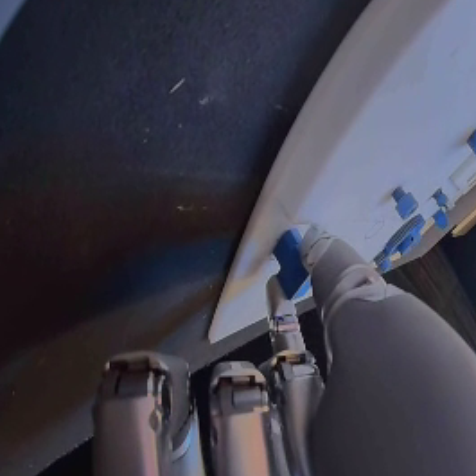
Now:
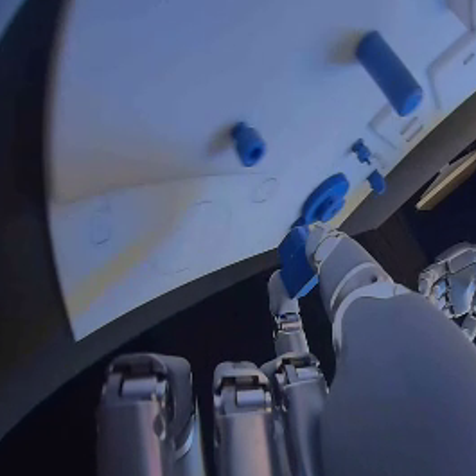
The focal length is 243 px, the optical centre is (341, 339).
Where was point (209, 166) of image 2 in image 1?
[371, 213]
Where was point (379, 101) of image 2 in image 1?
[461, 161]
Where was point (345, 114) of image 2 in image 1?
[442, 173]
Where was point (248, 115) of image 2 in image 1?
[405, 181]
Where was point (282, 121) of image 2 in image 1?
[415, 183]
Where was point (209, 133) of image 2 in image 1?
[383, 192]
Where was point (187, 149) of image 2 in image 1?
[369, 201]
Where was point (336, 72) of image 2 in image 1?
[454, 152]
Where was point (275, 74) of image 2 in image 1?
[429, 156]
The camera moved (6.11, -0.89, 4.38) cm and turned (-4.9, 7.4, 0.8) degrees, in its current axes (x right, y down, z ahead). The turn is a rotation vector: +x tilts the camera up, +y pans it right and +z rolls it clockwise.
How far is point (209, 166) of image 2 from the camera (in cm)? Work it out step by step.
Match in image 1: (371, 213)
Lens distortion: too large to triangulate
Depth ≈ 9.3 cm
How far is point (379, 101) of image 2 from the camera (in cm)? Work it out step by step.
Match in image 1: (461, 161)
Lens distortion: too large to triangulate
Depth ≈ 15.8 cm
